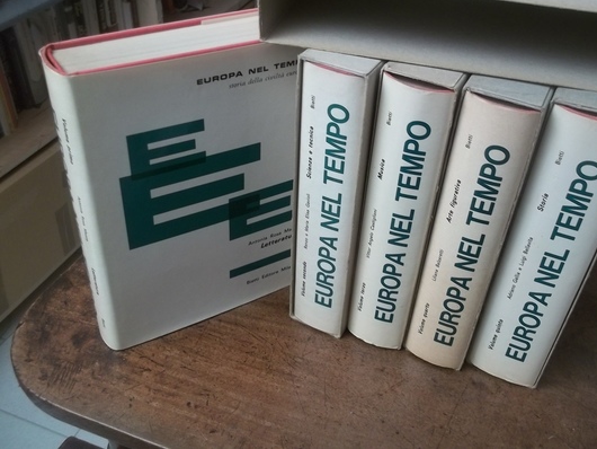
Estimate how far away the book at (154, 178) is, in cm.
43.9
